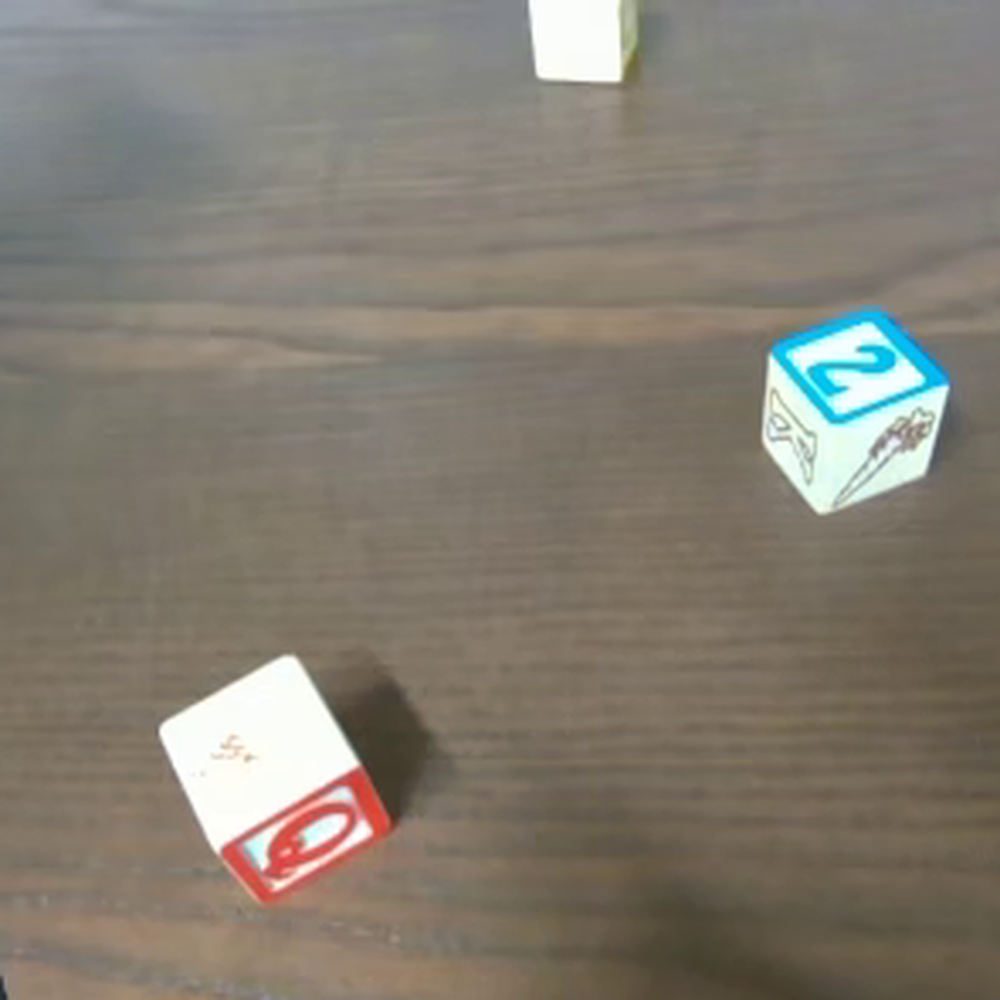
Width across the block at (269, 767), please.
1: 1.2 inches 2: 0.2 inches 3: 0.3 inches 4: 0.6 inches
1
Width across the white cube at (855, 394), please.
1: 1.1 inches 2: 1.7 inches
2
